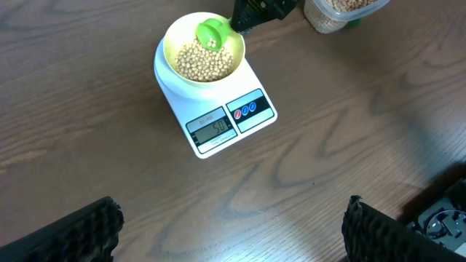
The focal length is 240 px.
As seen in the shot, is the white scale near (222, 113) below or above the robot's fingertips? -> above
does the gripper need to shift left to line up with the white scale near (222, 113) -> yes
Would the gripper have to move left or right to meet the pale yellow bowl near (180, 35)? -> left
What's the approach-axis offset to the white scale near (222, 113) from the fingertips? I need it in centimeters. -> about 28.6 cm
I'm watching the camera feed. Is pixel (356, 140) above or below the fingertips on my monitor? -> above
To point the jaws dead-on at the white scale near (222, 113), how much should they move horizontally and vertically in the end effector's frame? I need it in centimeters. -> 2.0 cm left, 7.1 cm down
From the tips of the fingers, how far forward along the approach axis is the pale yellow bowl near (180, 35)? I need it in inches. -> about 12.7 in
